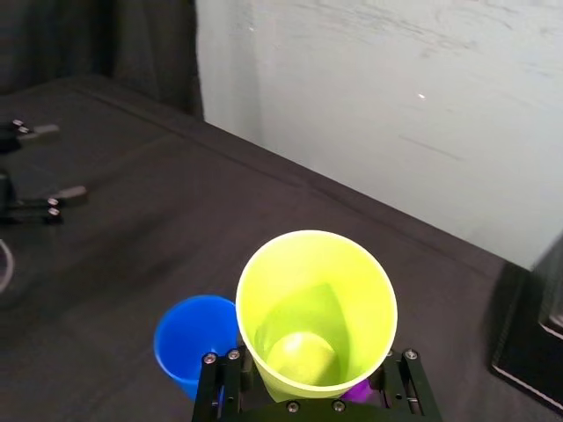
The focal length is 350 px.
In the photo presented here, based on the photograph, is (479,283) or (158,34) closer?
(479,283)

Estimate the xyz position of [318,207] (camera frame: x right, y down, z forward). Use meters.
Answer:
(0.043, -0.013, 0.457)

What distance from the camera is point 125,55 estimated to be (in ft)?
2.533

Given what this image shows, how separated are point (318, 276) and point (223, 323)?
13.3cm

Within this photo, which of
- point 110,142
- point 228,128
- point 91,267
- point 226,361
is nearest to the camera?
point 226,361

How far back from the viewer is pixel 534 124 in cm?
53.3

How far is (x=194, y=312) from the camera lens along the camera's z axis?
0.261 meters

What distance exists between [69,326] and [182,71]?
0.602 meters

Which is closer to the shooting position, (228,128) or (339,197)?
(339,197)

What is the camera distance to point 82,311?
334 mm

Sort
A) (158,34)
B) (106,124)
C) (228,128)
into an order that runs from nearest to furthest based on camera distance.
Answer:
1. (106,124)
2. (158,34)
3. (228,128)

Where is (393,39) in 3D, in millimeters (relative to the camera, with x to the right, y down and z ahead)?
(187, -306, 593)

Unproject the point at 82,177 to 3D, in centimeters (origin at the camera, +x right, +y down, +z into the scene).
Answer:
(-28.3, -5.5, 47.9)

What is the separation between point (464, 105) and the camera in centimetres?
58.0

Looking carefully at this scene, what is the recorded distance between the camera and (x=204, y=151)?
0.537m

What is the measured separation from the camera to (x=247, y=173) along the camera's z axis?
50.2 centimetres

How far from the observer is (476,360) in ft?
1.038

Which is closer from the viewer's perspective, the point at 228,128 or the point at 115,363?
the point at 115,363

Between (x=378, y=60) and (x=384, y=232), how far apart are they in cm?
36.8

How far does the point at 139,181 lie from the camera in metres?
0.479

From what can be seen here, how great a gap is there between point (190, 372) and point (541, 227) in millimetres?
640

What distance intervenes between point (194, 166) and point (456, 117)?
17.77 inches

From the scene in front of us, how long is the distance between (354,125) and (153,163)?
425 mm
